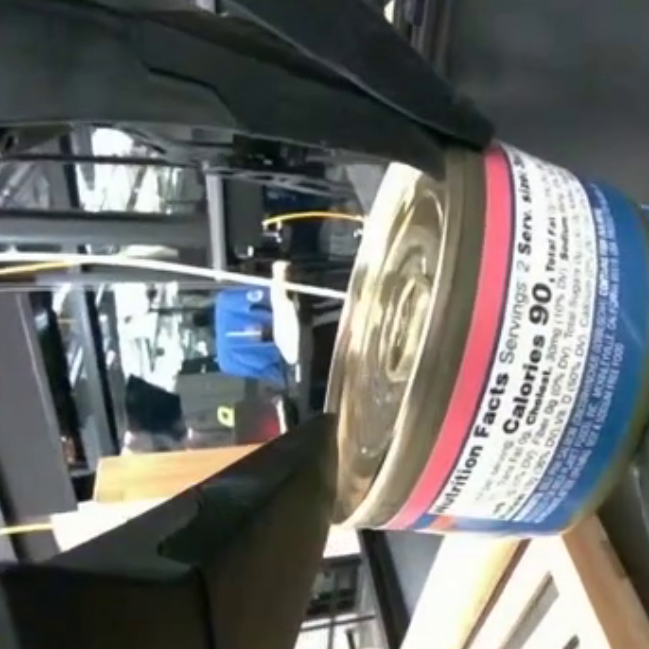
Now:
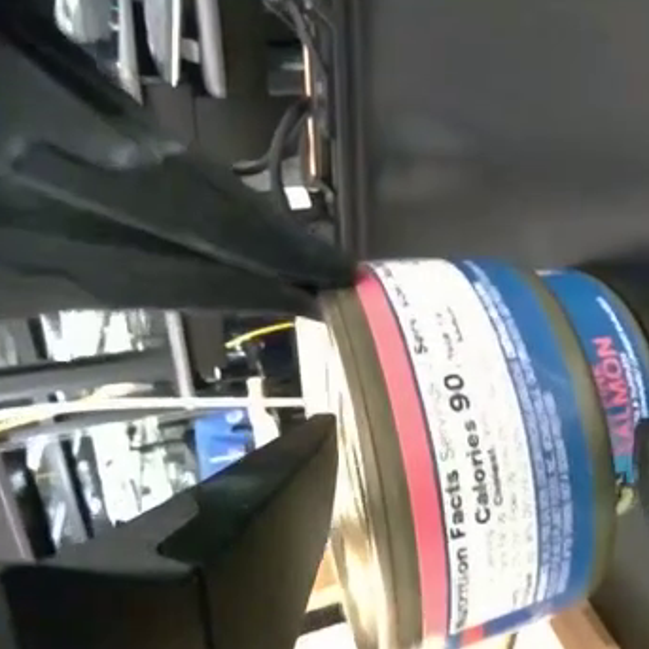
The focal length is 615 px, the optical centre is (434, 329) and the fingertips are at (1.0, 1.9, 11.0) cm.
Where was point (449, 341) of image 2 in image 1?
[553, 253]
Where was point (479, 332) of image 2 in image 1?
[583, 255]
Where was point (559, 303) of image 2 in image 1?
out of view
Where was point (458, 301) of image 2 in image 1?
[575, 217]
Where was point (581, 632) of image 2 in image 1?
[594, 557]
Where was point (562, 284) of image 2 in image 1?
out of view
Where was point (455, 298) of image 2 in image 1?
[572, 211]
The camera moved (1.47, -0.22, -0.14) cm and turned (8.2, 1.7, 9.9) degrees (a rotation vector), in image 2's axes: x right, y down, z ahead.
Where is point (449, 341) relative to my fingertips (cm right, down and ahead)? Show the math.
Same point in image 1: (553, 253)
Lens distortion: small
With the camera's turn undone = (553, 253) rotated by (-8.2, -1.7, -9.9) degrees = (526, 324)
Disparity in x = 526 - 449 = 77 px
Pixels from centre = 526 - 434 = 92 px
Depth = (focal length · move right - pixels from centre · move ahead) / disparity = (615 · 1.47 - 92 · (-0.14)) / 77 = (904.05 - (-12.88)) / 77 = 916.93 / 77 = 11.9 cm
Right of the camera = (x - centre x) · depth / focal length = (449 - 434) · 11.9 / 615 = 0.3 cm
Down from the camera = (y - centre y) · depth / focal length = (341 - 329) · 11.9 / 615 = 0.2 cm
Offset = (right, down, depth) - fingertips = (0.3, 0.2, 11.9) - (1.0, 1.9, 11.0) = (-0.7, -1.7, 0.9) cm
Between the fingers? maybe
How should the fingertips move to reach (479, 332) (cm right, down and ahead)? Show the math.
Same point in image 1: (583, 255)
Lens distortion: small
With the camera's turn undone = (583, 255) rotated by (-8.2, -1.7, -9.9) degrees = (555, 321)
Disparity in x = 555 - 479 = 76 px
Pixels from centre = 555 - 434 = 121 px
Depth = (focal length · move right - pixels from centre · move ahead) / disparity = (615 · 1.47 - 121 · (-0.14)) / 76 = (904.05 - (-16.94)) / 76 = 920.99 / 76 = 12.1 cm
Right of the camera = (x - centre x) · depth / focal length = (479 - 434) · 12.1 / 615 = 0.9 cm
Down from the camera = (y - centre y) · depth / focal length = (332 - 329) · 12.1 / 615 = 0.1 cm
Offset = (right, down, depth) - fingertips = (0.9, 0.1, 12.1) - (1.0, 1.9, 11.0) = (-0.1, -1.8, 1.1) cm
Between the fingers? no
